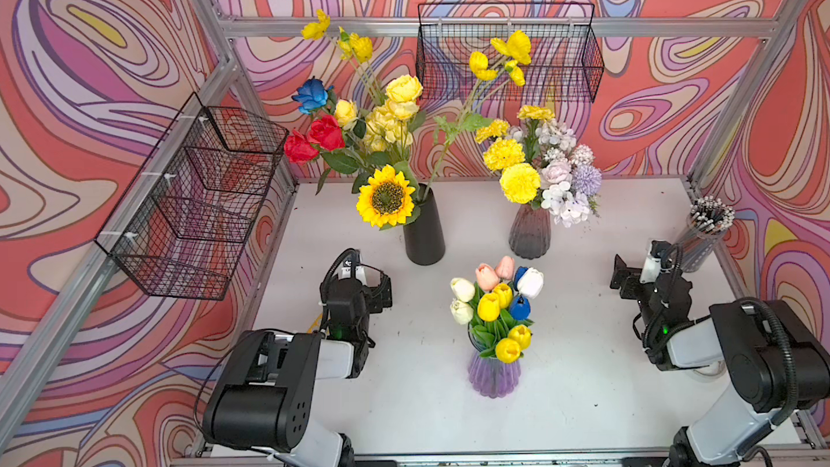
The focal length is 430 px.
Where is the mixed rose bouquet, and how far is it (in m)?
(376, 123), 0.764 m
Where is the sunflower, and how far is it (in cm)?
(387, 198), 66.9 cm
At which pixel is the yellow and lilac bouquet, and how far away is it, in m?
(536, 156), 0.919 m
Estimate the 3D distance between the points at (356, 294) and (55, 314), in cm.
38.6
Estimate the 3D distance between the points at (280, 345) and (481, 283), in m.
0.29
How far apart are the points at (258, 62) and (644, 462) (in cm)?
115.5
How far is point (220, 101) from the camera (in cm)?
86.6
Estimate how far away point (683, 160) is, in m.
1.24
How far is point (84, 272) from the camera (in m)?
0.59
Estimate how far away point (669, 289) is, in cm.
74.0
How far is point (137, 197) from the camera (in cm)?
68.6
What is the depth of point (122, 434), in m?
0.67
